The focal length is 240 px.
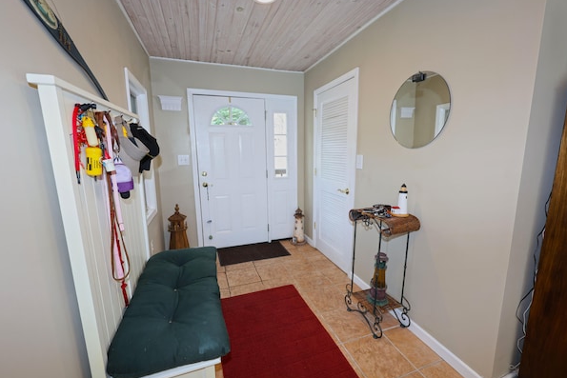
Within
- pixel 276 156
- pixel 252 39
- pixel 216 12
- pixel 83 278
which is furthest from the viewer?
pixel 276 156

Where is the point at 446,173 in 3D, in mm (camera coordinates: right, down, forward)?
(1035, -97, 1532)

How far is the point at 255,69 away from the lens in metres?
3.20

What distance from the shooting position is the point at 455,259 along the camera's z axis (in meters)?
1.51

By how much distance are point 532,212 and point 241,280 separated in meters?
2.41

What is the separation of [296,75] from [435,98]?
224 cm

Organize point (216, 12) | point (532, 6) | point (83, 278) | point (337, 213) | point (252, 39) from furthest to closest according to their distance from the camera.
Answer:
point (337, 213) > point (252, 39) > point (216, 12) > point (532, 6) > point (83, 278)

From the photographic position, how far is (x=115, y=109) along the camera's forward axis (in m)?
1.25

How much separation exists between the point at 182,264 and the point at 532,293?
2.20 metres

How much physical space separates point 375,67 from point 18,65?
219 centimetres

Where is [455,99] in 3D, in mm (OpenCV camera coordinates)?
(1030, -538, 1452)

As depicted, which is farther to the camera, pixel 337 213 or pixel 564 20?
pixel 337 213

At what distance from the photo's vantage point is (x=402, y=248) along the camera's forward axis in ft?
6.33

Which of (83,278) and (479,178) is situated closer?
(83,278)

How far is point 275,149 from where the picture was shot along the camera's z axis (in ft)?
11.4

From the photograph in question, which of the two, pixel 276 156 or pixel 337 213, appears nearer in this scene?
pixel 337 213

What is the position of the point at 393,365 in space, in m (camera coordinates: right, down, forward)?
(0.73, 1.17, 1.59)

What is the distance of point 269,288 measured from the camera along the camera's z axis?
2.48m

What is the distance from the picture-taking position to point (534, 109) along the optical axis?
1147 millimetres

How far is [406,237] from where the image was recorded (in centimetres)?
188

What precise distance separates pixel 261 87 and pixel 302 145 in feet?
3.18

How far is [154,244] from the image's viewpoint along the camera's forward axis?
255 cm

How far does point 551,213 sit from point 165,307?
196cm
